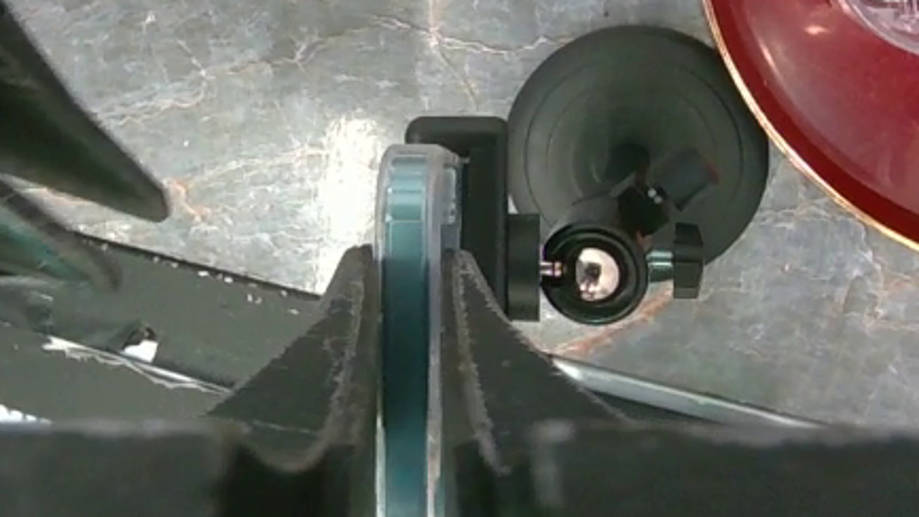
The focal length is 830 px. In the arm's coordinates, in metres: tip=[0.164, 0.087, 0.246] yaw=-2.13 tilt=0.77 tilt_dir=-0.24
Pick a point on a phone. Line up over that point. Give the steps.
Phone: pixel (413, 359)
Where the gripper would land: (489, 196)
Gap right in the image ≈ 0.009 m, after correcting for the viewing angle (in raw pixels, the point is left of the landing spot)
Gap up in the image ≈ -0.005 m
Image right, in the arm's axes = (cos(yaw), sin(yaw)) = (cos(-2.13), sin(-2.13)) = (-0.531, -0.848)
Image up, in the arm's axes = (-sin(yaw), cos(yaw)) = (0.848, -0.531)
Move = gap right × image right + gap up × image up = 0.009 × (-0.531, -0.848) + (-0.005) × (0.848, -0.531) = (-0.009, -0.005) m
Target = tip + move = (0.164, 0.087) + (-0.009, -0.005) = (0.155, 0.082) m
Distance to move = √((-0.009)² + (-0.005)²) = 0.010 m
Lined up already (within 0.02 m)? 0.010 < 0.02, so yes
